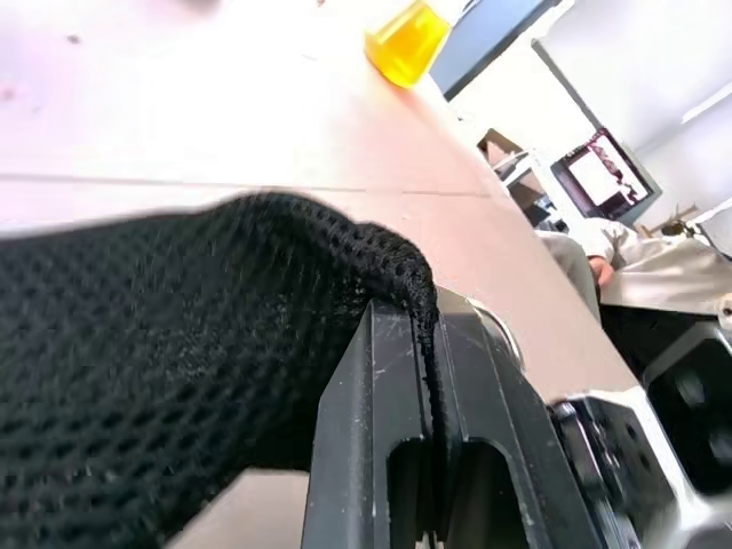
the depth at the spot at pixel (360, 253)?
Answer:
0.081 m
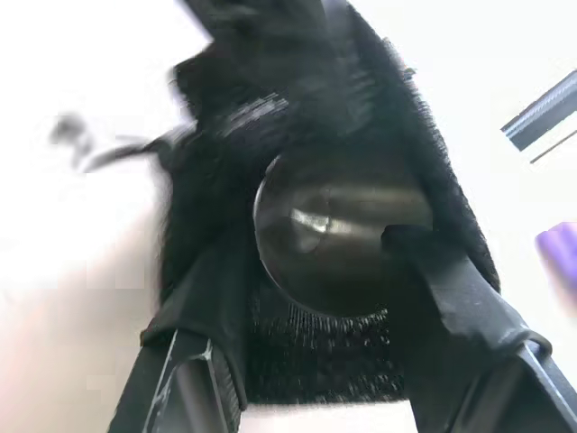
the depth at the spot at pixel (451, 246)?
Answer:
0.076 m
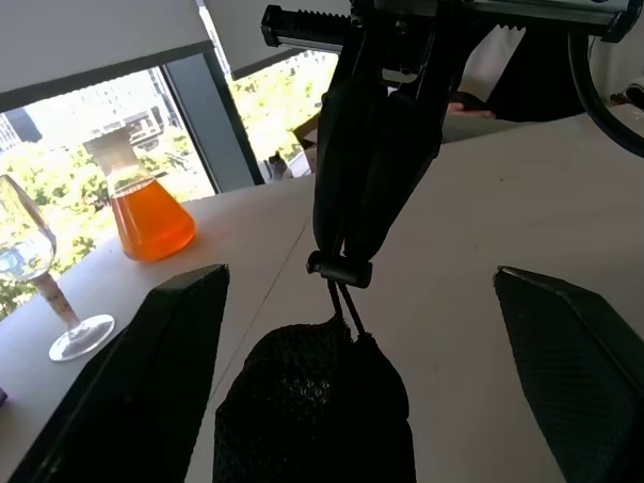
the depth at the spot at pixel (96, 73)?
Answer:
0.933 m
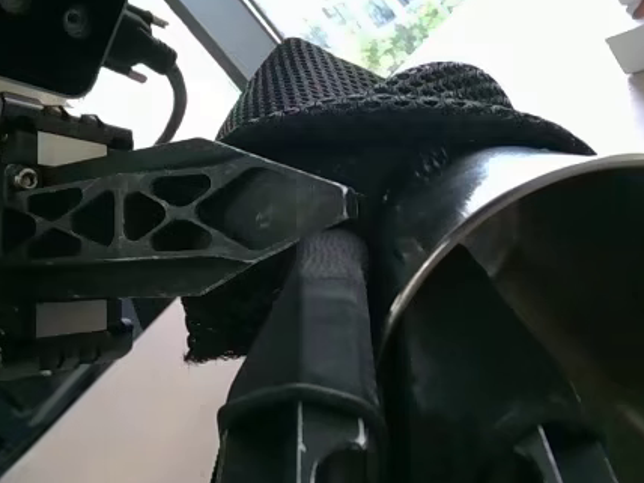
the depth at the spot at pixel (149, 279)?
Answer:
0.106 m
